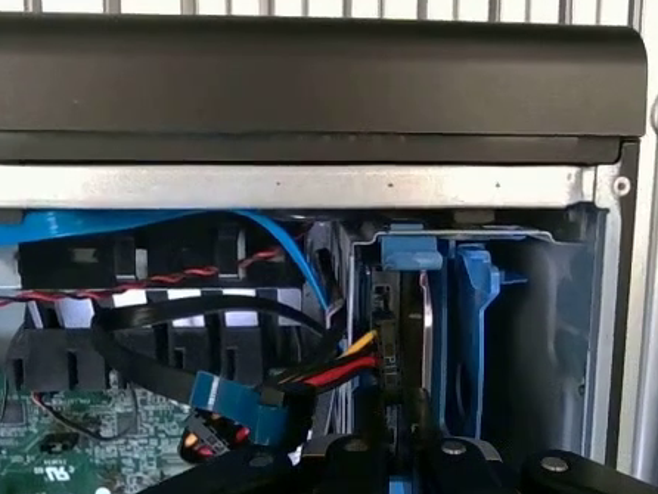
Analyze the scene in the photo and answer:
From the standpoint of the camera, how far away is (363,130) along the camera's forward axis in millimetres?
146

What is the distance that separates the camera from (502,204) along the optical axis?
0.15m

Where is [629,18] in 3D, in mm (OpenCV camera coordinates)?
(170, -129, 320)

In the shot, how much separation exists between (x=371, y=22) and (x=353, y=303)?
0.258 ft

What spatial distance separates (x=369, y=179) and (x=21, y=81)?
0.290ft

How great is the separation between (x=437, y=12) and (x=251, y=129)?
213 millimetres

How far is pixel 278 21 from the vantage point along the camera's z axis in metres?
0.15

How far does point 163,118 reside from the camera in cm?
14.4

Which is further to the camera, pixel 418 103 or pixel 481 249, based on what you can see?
pixel 481 249

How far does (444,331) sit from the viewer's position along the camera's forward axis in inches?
8.31

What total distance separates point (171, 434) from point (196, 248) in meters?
0.15

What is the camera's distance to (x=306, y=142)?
14.7 cm

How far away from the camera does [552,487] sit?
0.320 feet

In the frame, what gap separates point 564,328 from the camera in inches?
7.60

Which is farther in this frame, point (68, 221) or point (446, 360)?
point (446, 360)

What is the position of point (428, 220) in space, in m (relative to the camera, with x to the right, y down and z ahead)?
(0.030, -0.008, 0.176)

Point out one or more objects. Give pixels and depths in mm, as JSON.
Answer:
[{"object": "open computer case", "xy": [260, 77], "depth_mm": 144}, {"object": "green motherboard", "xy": [21, 478], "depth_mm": 316}]

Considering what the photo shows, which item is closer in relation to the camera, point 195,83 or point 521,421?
point 195,83
